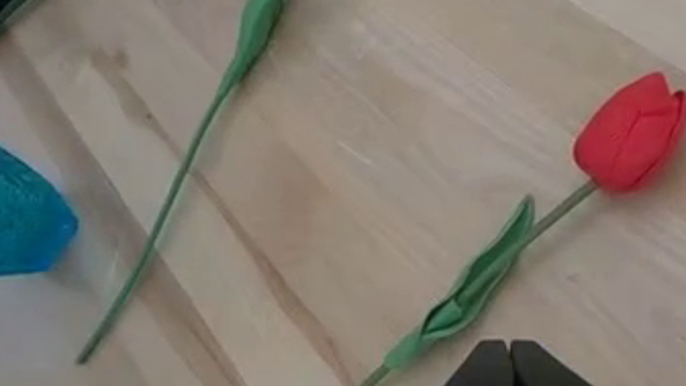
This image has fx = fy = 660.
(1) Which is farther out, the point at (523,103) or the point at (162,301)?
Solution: The point at (162,301)
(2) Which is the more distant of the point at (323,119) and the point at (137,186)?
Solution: The point at (137,186)
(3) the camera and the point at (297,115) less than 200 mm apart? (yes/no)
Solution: No
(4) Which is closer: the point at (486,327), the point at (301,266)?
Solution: The point at (486,327)
